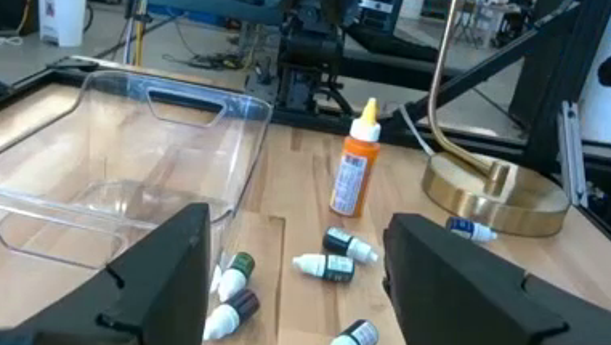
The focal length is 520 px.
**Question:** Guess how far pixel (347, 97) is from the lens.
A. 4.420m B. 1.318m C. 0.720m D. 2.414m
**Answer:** C

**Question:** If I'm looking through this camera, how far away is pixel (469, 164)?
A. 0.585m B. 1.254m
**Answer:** A

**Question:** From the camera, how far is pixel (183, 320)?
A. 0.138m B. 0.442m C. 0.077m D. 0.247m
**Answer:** C

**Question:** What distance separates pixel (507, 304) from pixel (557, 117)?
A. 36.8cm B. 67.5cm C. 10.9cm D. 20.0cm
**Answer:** B

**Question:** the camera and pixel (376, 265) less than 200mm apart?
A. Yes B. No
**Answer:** B

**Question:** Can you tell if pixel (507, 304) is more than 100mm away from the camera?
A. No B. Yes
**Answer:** A

